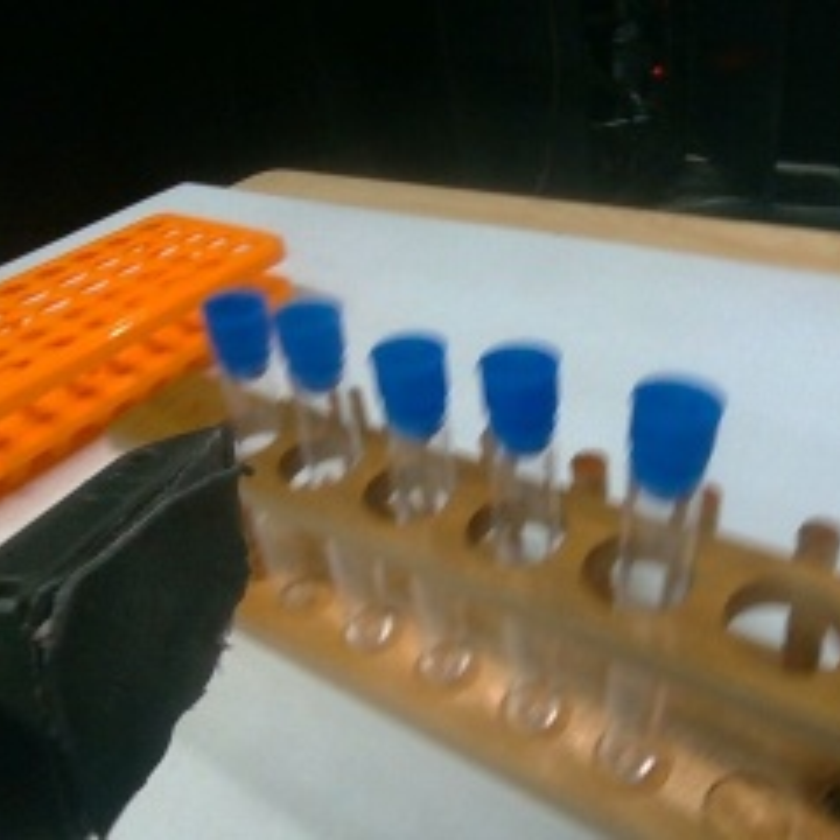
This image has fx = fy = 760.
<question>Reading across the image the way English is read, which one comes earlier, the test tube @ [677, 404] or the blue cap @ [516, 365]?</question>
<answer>the blue cap</answer>
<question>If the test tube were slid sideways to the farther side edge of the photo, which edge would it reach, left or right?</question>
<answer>left</answer>
